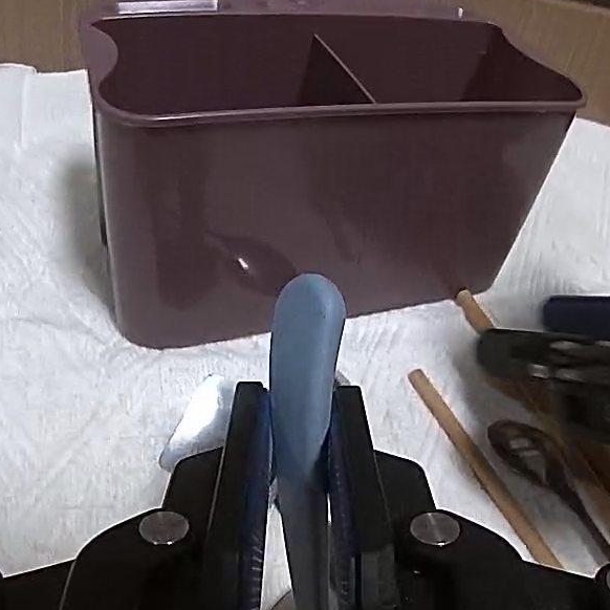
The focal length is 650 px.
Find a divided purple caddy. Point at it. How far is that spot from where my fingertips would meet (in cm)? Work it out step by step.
Where the fingertips would meet: pixel (293, 399), depth ≈ 13.1 cm
Divided purple caddy: pixel (375, 149), depth ≈ 21.1 cm
Ahead = object depth - fingertip depth = 21.1 - 13.1 = 8.0 cm
Right of the fingertips ≈ 2.7 cm
Down from the fingertips ≈ -6.2 cm
Distance = sqrt(ahead^2 + right^2 + down^2) = sqrt(8.0^2 + 2.7^2 + (-6.2)^2) = 10.5 cm
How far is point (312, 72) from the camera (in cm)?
26.3
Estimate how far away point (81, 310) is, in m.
0.251
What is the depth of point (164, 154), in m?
0.185
